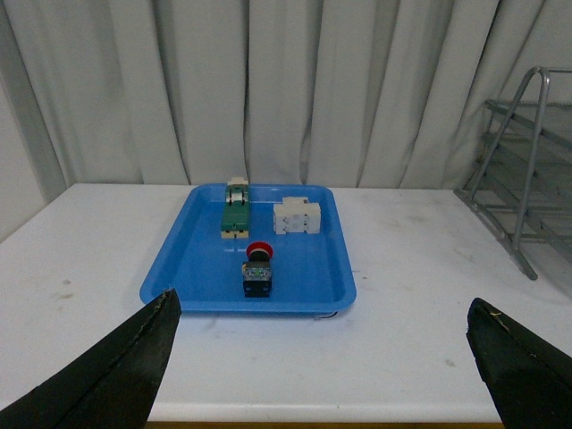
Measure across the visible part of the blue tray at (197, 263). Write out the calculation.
True size ≈ 26.5 cm
Opposite edges: (162, 246), (346, 251)
Size in the image = sqrt((346 - 162)^2 + (251 - 246)^2) = 184 px
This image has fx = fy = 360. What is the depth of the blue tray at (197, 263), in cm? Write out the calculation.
Depth = focal length * true size / size in the image = 360 * 26.5 / 184 = 51.8 cm
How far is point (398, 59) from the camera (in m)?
0.606
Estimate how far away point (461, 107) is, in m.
0.642
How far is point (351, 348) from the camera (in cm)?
41.1
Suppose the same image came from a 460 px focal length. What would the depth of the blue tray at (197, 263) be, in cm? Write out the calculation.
Depth = focal length * true size / size in the image = 460 * 26.5 / 184 = 66.2 cm
